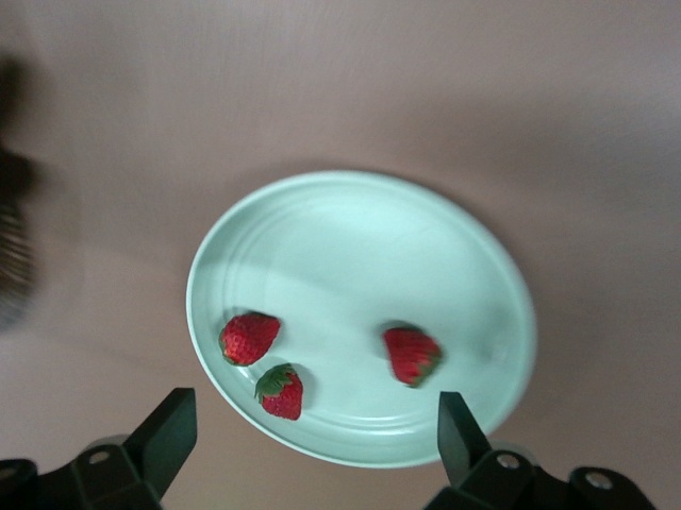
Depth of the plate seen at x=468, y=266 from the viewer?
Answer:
0.224 m
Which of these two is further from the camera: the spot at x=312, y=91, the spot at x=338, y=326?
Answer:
The spot at x=338, y=326
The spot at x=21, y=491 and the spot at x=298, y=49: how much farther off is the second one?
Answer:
0.110 m
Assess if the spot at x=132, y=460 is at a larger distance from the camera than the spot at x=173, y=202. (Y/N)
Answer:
N
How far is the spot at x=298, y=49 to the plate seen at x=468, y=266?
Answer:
0.143 m
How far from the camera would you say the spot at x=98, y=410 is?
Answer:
0.351 m
